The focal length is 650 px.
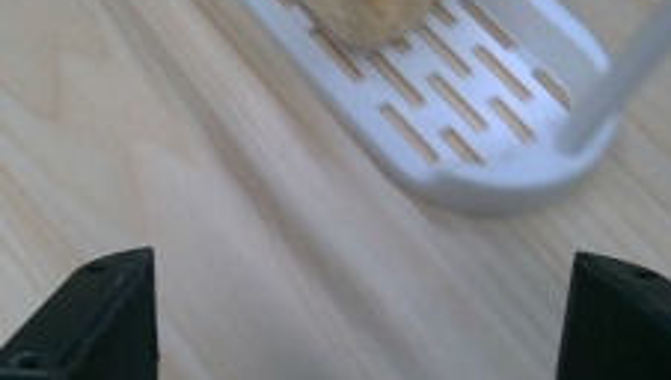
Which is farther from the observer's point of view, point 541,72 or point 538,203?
point 541,72

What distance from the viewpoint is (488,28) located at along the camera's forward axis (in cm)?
19.9

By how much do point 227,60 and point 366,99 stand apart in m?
0.041

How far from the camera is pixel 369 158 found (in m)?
0.176

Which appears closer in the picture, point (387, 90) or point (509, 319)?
point (509, 319)

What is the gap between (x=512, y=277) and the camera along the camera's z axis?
0.542 feet

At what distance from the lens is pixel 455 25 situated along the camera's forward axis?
19.8 cm

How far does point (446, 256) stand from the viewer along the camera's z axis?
16.6 centimetres

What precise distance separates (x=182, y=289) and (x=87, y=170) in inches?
1.62

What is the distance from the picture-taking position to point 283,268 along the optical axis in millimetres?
159

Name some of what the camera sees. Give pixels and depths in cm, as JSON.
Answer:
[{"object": "tray", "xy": [476, 161], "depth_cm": 17.7}]

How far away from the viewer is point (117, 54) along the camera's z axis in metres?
0.181

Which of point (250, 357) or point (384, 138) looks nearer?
point (250, 357)

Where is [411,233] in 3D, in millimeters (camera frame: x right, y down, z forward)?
(19, 11, 167)

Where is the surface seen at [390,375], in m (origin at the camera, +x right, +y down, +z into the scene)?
(0.013, 0.044, 0.150)

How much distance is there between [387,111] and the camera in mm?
183

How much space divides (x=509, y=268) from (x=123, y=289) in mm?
111

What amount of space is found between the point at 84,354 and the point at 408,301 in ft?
0.337
